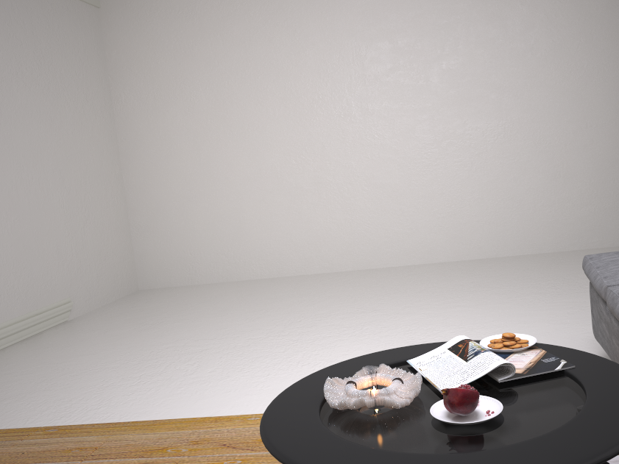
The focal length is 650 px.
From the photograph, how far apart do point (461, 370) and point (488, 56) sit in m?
4.90

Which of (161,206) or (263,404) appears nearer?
(263,404)

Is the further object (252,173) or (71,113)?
(252,173)

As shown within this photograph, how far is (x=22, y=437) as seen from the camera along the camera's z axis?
303cm

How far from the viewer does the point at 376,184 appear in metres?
6.36

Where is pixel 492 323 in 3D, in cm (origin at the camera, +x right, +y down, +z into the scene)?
(110, 56, 387)

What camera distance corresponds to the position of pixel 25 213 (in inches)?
210

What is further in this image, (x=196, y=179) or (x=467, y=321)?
(x=196, y=179)

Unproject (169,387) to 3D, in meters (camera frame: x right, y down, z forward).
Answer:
(-0.73, 0.81, 3.51)

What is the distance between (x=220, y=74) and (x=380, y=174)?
1.89 meters

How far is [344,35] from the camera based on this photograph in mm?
6256

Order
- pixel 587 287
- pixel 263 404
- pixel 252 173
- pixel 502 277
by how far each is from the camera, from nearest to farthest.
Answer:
pixel 263 404 < pixel 587 287 < pixel 502 277 < pixel 252 173

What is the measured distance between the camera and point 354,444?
1404 mm

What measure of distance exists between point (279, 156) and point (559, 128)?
271 centimetres

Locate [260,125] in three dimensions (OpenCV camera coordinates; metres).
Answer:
(-0.48, -1.07, 6.53)

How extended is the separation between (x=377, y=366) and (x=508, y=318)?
229cm

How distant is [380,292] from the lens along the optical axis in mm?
5255

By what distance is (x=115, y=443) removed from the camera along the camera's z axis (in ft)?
9.17

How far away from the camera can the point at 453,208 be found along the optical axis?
6.23m

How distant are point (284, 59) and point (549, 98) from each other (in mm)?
2570

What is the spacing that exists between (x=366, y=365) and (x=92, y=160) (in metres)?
5.07

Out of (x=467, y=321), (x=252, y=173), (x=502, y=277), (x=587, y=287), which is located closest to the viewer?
(x=467, y=321)

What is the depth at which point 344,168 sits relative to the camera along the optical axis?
21.0ft
